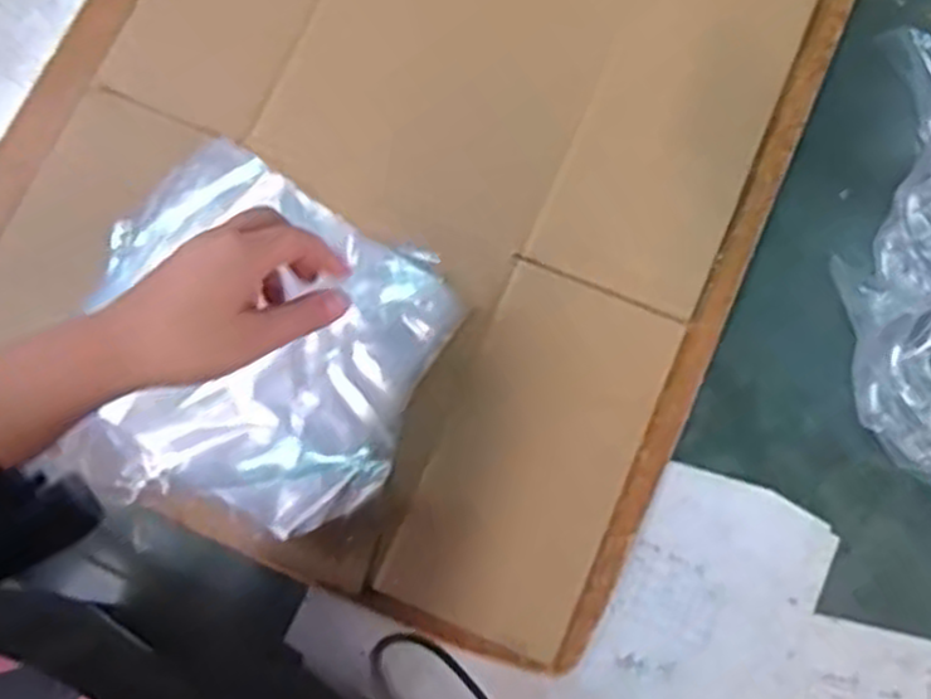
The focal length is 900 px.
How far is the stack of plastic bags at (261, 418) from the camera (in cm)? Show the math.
Endpoints: (262, 159), (107, 502)
Actual size ≈ 24.2 cm
Size in the image = √((262 − 107)² + (502 − 159)²) = 376 px
Distance = focal length × actual size ÷ size in the image = 900 × 24.2 ÷ 376 = 57.9 cm
